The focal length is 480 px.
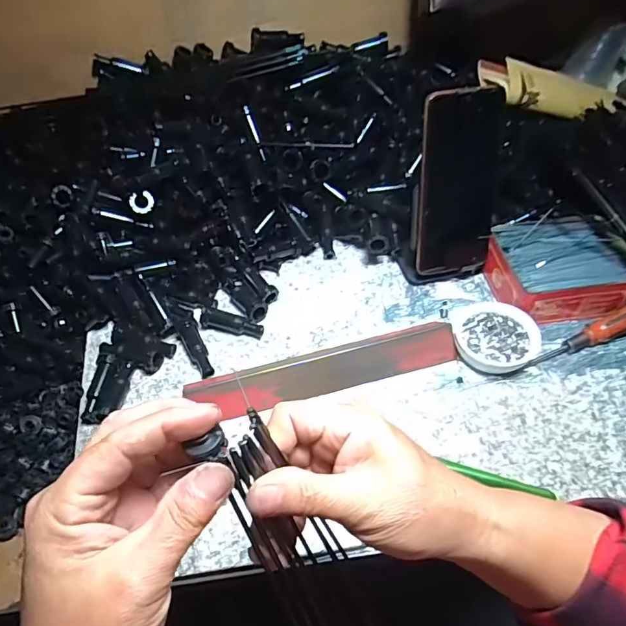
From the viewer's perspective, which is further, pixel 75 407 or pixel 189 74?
pixel 189 74

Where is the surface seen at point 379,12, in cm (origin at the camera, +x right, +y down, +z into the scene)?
(8.0, -37.7, 67.7)

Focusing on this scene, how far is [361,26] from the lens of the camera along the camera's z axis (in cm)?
68.1

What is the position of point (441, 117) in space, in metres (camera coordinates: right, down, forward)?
(0.114, -0.174, 0.480)

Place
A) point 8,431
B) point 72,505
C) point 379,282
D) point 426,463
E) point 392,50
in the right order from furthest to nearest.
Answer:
point 392,50 → point 379,282 → point 8,431 → point 426,463 → point 72,505

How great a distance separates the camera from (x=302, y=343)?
1.635 ft

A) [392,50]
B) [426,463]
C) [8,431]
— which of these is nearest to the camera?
[426,463]

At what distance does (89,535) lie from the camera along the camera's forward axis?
0.170 metres

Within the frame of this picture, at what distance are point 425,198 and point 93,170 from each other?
37.4 cm

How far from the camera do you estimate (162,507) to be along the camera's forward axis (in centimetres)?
18.5

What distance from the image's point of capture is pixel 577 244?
1.743 feet

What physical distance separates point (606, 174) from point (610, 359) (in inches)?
7.37

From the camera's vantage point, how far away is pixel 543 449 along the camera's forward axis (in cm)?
42.3

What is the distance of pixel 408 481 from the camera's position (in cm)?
22.4

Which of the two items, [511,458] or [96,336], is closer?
[511,458]

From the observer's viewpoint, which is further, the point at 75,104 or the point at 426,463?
the point at 75,104

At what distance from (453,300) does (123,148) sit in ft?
1.344

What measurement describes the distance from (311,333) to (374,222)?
15.6 cm

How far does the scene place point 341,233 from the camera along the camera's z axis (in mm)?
578

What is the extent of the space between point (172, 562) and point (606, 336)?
454 millimetres

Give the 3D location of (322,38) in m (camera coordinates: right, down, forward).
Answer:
(0.008, -0.349, 0.677)

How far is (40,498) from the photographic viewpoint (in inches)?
6.84

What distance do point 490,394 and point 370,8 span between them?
51.6 cm
